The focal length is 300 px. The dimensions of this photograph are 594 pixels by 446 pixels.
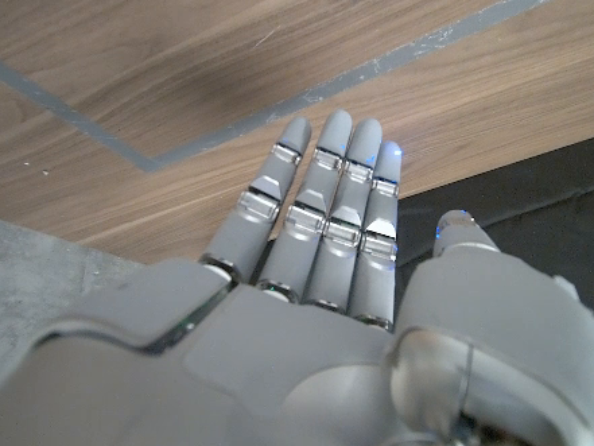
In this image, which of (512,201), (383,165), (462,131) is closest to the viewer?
(383,165)

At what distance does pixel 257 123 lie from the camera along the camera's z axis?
33.3 centimetres

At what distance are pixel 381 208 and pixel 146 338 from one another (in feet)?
0.288

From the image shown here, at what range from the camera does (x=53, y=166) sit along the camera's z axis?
1.210 ft

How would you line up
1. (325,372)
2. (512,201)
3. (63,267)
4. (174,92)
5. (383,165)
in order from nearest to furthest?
(325,372)
(383,165)
(174,92)
(512,201)
(63,267)

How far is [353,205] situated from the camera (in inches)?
4.51

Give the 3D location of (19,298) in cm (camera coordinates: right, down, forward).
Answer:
(-34.6, 9.1, 44.1)

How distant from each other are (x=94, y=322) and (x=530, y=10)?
0.356m

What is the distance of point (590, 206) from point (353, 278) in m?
0.473

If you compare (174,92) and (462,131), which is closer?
(174,92)

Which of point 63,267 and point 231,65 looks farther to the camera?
point 63,267

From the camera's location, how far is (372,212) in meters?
0.116

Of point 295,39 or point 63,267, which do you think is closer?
point 295,39

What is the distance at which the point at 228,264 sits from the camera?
0.312 ft

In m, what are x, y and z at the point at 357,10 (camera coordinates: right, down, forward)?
(0.050, -0.155, 0.239)

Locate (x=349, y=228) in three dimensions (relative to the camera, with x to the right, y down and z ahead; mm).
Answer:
(20, 2, 109)

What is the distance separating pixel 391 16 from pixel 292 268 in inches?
9.34

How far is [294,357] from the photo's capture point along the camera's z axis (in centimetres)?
6.3

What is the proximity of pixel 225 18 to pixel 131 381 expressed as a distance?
253 millimetres

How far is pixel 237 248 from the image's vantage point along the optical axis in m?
0.100

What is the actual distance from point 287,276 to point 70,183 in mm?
396

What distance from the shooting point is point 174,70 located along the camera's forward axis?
27.9 centimetres

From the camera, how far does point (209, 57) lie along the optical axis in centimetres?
26.9
